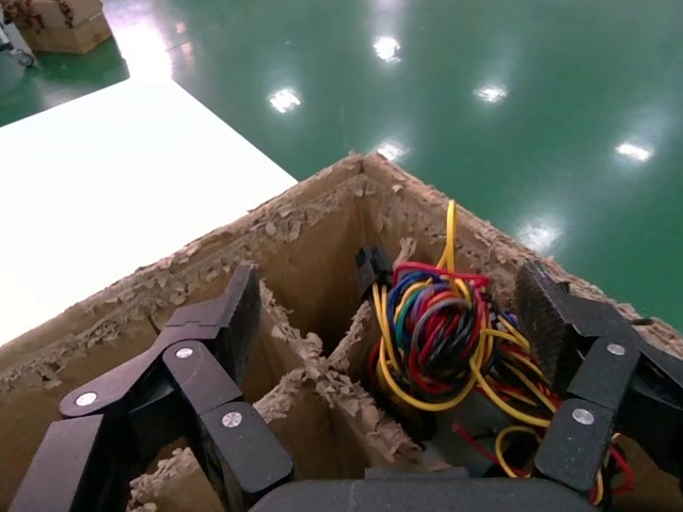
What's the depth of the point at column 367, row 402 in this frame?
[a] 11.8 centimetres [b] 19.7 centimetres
b

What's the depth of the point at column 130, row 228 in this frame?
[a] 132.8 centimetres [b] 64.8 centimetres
b

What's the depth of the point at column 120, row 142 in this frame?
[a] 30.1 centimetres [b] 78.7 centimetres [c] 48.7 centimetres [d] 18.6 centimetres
b

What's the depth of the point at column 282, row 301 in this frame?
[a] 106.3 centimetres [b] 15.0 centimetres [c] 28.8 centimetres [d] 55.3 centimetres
c

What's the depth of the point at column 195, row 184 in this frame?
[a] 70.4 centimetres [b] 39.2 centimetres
a

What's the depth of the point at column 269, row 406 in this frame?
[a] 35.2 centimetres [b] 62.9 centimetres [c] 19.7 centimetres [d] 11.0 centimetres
c

